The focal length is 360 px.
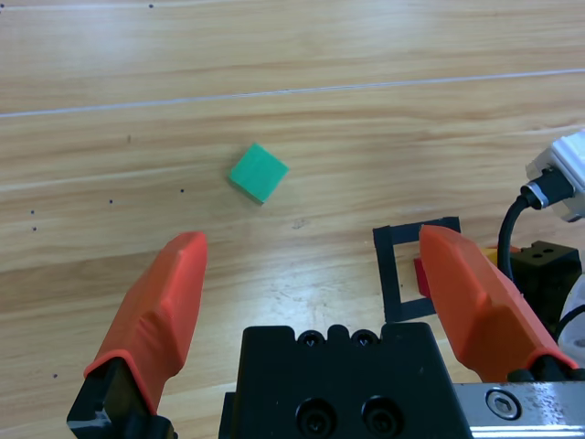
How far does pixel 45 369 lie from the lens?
328 mm

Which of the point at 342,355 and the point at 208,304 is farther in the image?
the point at 208,304

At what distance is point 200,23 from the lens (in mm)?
364

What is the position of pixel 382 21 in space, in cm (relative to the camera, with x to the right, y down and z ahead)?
(10.1, -22.3, 39.6)

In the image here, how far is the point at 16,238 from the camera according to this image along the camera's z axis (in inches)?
12.94

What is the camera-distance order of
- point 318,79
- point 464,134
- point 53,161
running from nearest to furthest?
point 53,161 < point 318,79 < point 464,134

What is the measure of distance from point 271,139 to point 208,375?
0.244m

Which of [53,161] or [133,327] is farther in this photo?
[53,161]

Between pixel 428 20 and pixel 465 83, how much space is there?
0.273ft

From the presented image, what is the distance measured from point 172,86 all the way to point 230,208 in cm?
13.5

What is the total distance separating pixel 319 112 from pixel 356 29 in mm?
104

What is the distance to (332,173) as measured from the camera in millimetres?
380

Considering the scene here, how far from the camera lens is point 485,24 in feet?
1.366

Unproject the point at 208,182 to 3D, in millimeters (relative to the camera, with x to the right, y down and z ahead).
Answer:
(-83, -40, 359)

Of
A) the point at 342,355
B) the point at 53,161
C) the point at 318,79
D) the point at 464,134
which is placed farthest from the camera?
the point at 464,134

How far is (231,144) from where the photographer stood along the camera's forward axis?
1.196 ft

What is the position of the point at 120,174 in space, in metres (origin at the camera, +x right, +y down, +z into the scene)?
(-0.166, -0.046, 0.346)

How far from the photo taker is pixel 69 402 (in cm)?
33.0

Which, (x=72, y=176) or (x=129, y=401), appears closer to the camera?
(x=129, y=401)

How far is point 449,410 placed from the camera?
6.0 cm

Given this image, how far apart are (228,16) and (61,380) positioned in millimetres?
392

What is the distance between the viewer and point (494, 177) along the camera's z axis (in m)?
0.411

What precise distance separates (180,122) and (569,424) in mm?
362
